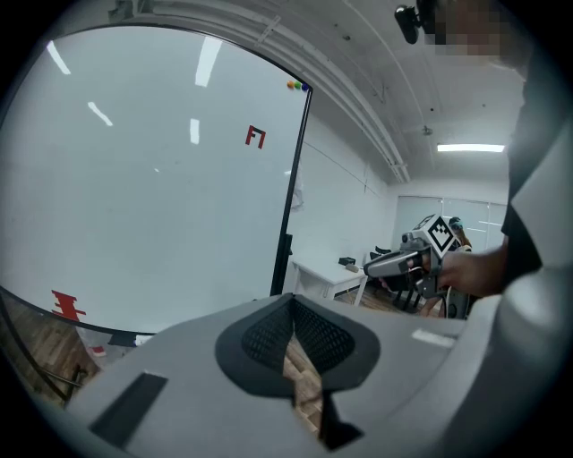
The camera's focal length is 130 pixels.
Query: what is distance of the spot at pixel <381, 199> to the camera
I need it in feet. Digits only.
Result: 9.1
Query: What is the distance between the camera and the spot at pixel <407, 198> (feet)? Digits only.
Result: 8.7
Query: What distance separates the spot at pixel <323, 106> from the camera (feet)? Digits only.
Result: 5.0
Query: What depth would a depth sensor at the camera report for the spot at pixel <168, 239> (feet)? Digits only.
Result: 0.8
